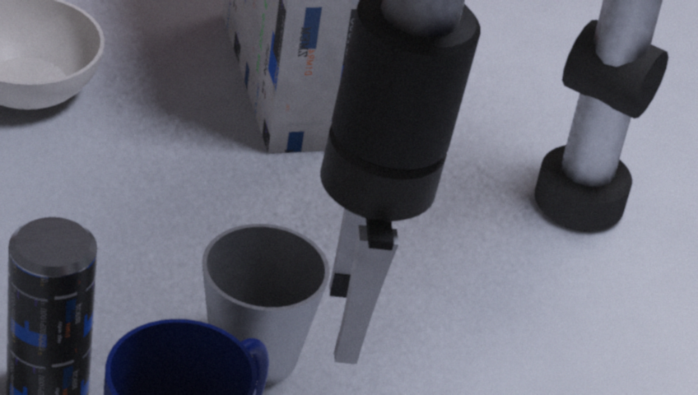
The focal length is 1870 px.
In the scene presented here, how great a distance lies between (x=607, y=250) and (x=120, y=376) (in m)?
0.43

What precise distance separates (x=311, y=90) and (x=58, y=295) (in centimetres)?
34.4

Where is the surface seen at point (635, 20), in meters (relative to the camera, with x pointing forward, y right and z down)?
(1.294, 0.198, -0.123)

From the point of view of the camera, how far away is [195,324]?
3.669 feet

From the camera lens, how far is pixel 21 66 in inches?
57.78

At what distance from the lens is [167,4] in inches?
61.59

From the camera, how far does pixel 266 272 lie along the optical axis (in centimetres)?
125.8

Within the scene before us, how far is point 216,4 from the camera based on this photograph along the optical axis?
1574 millimetres

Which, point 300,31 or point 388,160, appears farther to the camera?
point 300,31

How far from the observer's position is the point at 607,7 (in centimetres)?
130.1

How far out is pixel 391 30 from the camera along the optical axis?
0.93 metres

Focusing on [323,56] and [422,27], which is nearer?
[422,27]

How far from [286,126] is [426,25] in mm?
493

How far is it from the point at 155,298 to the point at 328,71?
223 millimetres

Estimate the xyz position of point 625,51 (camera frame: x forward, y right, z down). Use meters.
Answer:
(1.313, 0.194, -0.103)

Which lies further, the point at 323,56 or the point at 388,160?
the point at 323,56

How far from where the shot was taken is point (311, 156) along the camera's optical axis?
143.4cm

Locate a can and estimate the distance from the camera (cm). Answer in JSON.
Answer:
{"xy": [50, 308], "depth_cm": 112.5}
